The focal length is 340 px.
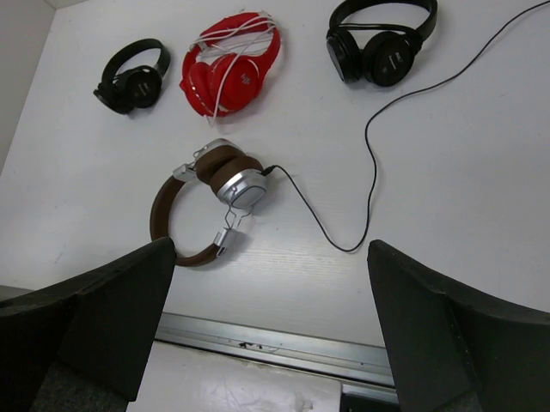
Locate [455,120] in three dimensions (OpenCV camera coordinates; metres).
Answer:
(0.222, -0.107, 0.432)

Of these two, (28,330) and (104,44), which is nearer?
(28,330)

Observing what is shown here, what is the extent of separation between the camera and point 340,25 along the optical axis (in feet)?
1.538

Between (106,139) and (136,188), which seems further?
(106,139)

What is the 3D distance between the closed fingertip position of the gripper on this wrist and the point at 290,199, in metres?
0.335

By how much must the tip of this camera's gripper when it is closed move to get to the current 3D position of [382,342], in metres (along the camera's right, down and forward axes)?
(0.123, 0.143, 0.244)

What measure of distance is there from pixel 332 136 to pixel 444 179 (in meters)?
0.163

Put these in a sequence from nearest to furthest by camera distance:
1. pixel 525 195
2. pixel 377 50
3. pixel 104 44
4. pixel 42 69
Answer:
pixel 525 195, pixel 377 50, pixel 104 44, pixel 42 69

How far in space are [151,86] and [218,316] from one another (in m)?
0.426

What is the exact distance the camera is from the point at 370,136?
46.7 centimetres

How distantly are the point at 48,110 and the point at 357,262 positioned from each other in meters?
0.763

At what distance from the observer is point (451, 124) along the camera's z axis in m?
0.432

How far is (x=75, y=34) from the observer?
2.635 ft

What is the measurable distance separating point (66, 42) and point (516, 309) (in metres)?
1.020

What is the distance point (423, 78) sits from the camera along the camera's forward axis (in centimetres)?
46.3

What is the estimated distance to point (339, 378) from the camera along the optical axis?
40.0 centimetres

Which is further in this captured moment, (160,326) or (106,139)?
(106,139)

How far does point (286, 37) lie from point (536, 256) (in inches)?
18.88

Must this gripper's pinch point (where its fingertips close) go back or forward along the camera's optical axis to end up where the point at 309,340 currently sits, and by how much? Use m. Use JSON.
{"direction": "forward", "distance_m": 0.274}

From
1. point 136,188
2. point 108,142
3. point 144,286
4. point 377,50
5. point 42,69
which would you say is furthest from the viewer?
point 42,69

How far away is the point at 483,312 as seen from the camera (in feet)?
0.234

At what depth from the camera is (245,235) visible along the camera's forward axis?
0.493 metres

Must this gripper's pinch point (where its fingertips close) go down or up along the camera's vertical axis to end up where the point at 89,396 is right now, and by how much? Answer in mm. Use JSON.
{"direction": "down", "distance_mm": 31}

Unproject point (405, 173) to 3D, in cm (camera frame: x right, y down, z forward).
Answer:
(15.9, -3.9, 43.6)

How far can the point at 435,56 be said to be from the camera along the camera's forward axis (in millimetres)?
465

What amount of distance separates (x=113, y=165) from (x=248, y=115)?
11.24 inches

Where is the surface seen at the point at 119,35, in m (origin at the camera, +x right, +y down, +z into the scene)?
(-0.362, -0.373, 0.739)
